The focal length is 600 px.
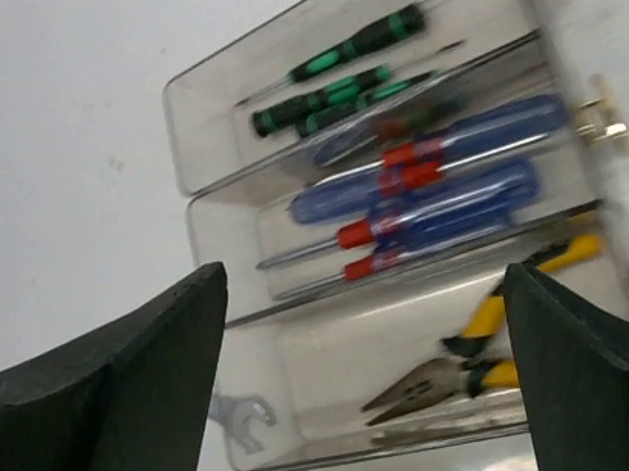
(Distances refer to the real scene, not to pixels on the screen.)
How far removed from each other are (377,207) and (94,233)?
27.1cm

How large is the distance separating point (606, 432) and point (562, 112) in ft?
0.767

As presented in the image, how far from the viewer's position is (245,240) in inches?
16.24

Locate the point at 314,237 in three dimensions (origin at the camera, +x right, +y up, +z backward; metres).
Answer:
(0.001, -0.001, -0.380)

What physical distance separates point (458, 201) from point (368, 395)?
12.7 centimetres

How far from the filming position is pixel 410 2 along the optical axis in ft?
1.140

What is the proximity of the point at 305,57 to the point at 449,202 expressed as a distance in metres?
0.146

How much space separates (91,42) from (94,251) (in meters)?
0.182

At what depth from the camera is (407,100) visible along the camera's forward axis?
0.290 meters

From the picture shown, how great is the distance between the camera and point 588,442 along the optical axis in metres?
0.095

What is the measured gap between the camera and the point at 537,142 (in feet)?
0.976

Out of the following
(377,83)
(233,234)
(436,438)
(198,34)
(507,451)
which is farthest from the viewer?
(198,34)

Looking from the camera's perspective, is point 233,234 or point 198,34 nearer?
point 233,234

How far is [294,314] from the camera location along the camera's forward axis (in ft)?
1.270

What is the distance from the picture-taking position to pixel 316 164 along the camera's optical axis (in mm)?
349

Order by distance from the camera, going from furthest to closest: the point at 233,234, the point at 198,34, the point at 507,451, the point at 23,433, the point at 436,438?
1. the point at 198,34
2. the point at 233,234
3. the point at 436,438
4. the point at 507,451
5. the point at 23,433

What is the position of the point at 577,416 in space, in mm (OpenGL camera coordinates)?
(44, -31, -100)

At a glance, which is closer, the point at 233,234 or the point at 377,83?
the point at 377,83

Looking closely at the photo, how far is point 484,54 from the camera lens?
0.323 metres

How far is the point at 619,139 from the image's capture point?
0.925 feet

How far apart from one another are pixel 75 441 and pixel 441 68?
30.2 cm

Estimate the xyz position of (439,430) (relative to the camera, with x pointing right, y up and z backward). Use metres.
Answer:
(0.068, -0.105, -0.329)

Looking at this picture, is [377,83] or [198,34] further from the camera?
[198,34]
